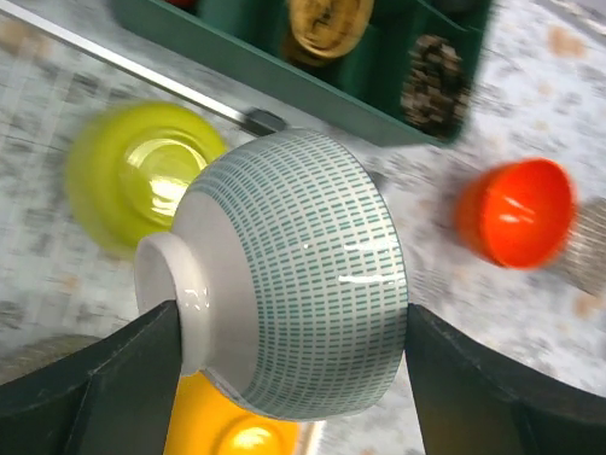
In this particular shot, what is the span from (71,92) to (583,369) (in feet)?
2.364

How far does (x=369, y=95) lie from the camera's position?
445mm

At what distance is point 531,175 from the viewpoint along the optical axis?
484mm

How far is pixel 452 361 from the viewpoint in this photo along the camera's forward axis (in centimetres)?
10.0

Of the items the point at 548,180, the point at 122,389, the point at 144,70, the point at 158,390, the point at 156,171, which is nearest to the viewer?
the point at 122,389

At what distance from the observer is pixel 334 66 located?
38.6 centimetres

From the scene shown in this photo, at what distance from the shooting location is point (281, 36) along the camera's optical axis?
0.359m

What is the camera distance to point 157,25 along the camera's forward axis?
0.329 m

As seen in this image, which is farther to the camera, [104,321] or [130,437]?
[104,321]

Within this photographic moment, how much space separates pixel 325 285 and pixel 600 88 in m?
0.693

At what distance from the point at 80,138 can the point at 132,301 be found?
0.136 meters

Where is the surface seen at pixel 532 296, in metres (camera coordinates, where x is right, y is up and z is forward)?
(0.295, -0.088, 0.603)

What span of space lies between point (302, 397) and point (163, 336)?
0.045 m

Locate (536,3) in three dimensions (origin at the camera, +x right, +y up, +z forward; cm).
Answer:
(28.3, 27.2, 58.8)

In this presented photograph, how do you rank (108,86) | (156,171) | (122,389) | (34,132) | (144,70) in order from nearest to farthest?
1. (122,389)
2. (156,171)
3. (144,70)
4. (34,132)
5. (108,86)

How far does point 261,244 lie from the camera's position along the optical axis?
0.135 metres

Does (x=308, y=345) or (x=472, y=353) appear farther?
(x=308, y=345)

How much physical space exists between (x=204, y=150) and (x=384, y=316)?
0.199 meters

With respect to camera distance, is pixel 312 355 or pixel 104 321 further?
pixel 104 321

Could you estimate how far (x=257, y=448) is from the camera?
31.0 cm

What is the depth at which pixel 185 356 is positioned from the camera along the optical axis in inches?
5.57

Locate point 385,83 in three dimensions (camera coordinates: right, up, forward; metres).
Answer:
(0.073, 0.127, 0.428)

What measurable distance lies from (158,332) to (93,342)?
23.2cm
